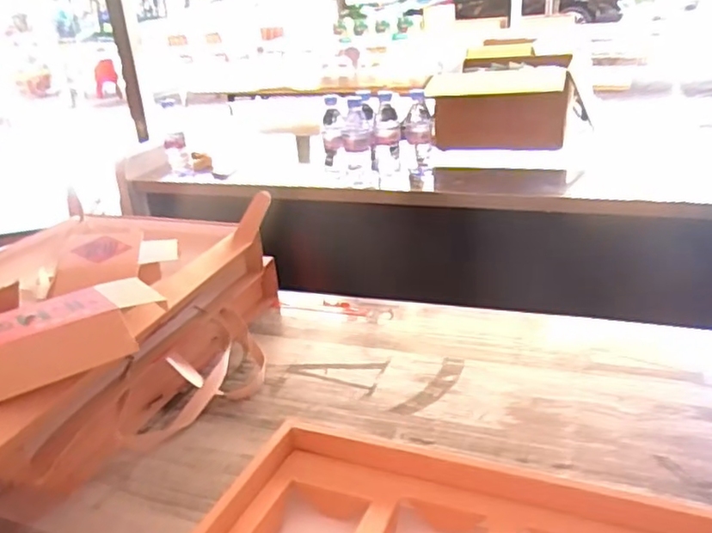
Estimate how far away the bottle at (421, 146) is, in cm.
140.9
